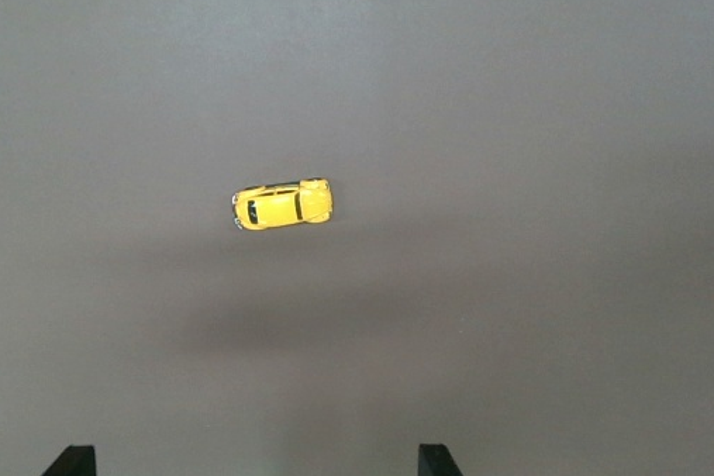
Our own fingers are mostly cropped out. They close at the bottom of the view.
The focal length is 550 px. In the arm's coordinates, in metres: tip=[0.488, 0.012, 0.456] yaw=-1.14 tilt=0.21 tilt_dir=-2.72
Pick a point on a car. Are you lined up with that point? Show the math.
Car: at (282, 204)
Going straight down, the gripper lands at: (284, 178)
Offset right in the picture ≈ -0.002 m
Offset up in the picture ≈ -0.022 m
Picture right, in the arm's axes = (cos(yaw), sin(yaw)) = (cos(-1.14), sin(-1.14)) = (0.418, -0.909)
Picture up, in the arm's axes = (-sin(yaw), cos(yaw)) = (0.909, 0.418)
Move = offset right · picture right + offset up · picture up = -0.002 · (0.418, -0.909) + (-0.022) · (0.909, 0.418) = (-0.021, -0.007) m
New position = tip + move = (0.488, 0.012) + (-0.021, -0.007) = (0.467, 0.005) m
Distance to move = √((-0.021)² + (-0.007)²) = 0.022 m
Lined up (within 0.02 m)? 0.022 ≥ 0.02, so no
